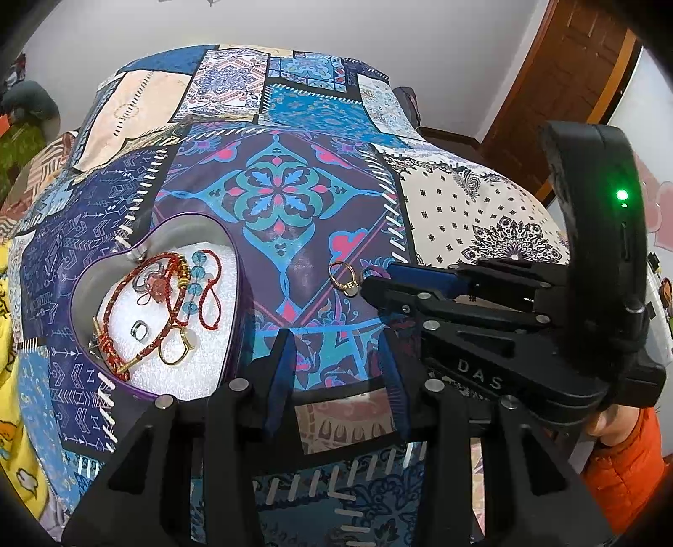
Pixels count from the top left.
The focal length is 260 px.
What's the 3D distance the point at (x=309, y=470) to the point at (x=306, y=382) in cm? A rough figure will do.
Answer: 5 cm.
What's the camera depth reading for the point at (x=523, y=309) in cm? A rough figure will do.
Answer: 12 cm.
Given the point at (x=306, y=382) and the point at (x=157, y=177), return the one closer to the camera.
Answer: The point at (x=306, y=382).
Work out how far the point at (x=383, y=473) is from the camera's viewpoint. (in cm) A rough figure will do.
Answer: 10 cm.
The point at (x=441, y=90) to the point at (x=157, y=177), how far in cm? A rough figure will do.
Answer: 186 cm.
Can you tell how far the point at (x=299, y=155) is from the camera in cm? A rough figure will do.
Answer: 20 cm.
